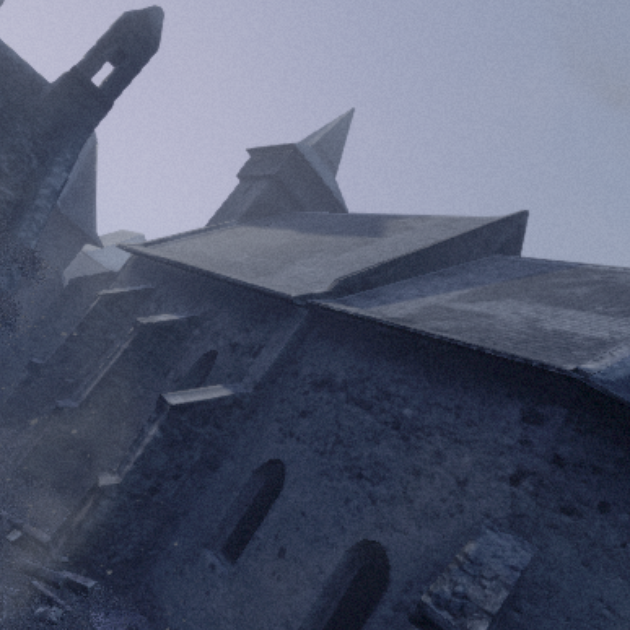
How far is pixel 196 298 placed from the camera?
1540 centimetres

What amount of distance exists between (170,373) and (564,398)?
32.4ft

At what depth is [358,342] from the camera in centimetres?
1012

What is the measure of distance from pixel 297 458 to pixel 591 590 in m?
5.05

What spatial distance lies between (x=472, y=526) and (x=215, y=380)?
7.11 metres

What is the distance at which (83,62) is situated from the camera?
610 inches

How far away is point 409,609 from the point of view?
6369 mm

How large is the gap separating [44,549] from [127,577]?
1596mm

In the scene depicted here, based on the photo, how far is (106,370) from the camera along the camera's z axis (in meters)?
13.5

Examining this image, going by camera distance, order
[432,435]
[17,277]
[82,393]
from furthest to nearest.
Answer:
[82,393]
[17,277]
[432,435]

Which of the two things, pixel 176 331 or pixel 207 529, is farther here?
pixel 176 331

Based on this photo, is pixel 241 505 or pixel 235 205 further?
pixel 235 205

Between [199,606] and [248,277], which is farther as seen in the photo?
[248,277]

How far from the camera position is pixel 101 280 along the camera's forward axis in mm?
21510

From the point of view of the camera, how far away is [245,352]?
39.1 feet

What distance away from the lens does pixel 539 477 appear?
6380 mm

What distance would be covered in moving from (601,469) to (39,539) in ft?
31.5

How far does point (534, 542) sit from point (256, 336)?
7.50m

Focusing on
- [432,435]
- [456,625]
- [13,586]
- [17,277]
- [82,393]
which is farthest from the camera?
[82,393]

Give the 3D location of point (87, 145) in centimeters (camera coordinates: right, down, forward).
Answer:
(-1127, -830, 2719)

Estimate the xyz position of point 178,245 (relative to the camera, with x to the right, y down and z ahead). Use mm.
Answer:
(-5375, -2688, 21226)

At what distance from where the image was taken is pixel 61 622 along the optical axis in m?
8.19

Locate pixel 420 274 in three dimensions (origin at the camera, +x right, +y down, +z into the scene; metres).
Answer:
(2.67, -0.97, 13.01)
